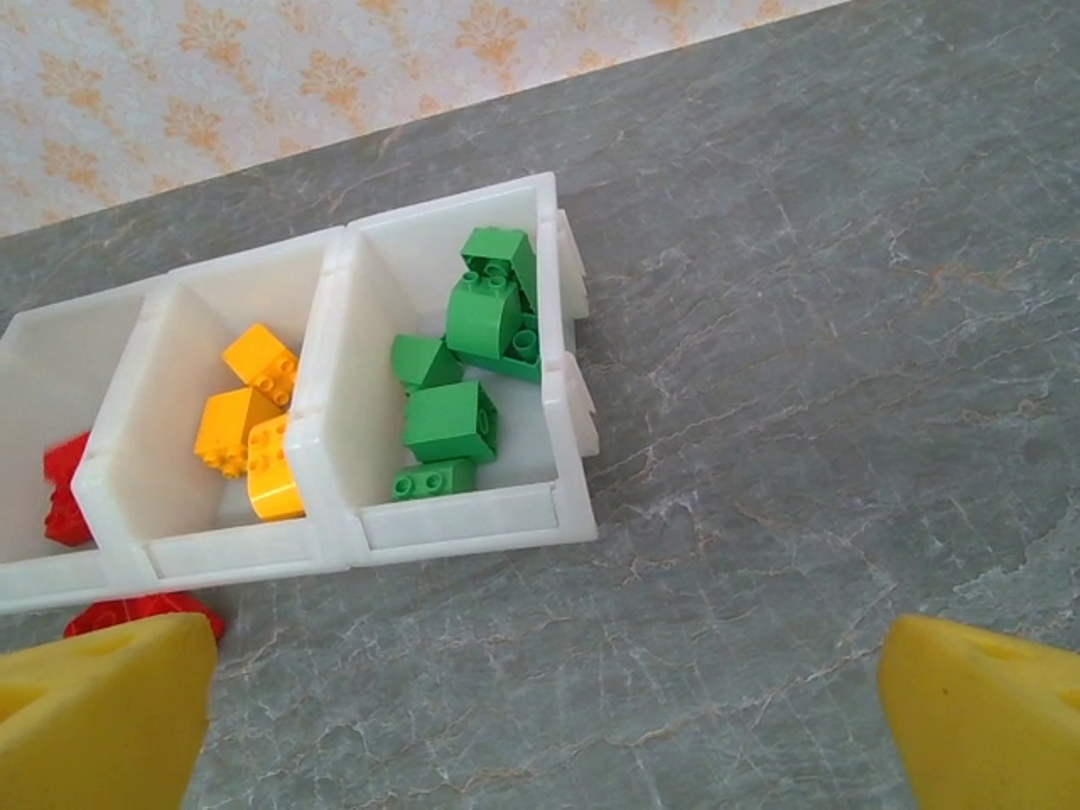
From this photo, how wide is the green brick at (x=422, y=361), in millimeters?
33 millimeters or so.

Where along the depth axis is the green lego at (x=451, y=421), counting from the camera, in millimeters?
I'd estimate 327 millimeters.

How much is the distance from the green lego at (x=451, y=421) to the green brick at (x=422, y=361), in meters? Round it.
I'd say 0.05 meters.

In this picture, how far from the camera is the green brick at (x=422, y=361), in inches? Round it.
Maybe 14 inches.

